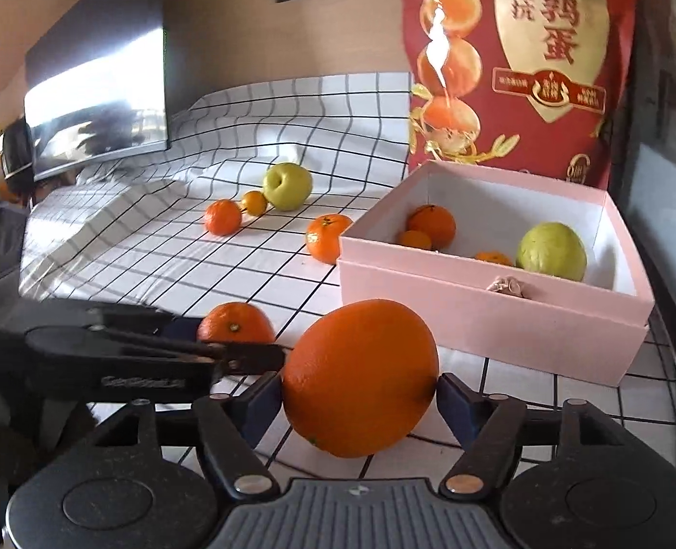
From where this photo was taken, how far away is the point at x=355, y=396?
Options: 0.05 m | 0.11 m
0.11 m
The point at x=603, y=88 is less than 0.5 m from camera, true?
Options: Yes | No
Yes
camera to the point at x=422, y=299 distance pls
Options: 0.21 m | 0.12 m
0.21 m
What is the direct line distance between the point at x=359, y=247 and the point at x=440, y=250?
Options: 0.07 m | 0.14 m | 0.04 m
0.14 m
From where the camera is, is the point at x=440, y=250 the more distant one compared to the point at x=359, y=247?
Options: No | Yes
Yes
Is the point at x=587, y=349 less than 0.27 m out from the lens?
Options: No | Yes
Yes
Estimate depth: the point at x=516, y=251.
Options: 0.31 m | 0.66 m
0.31 m
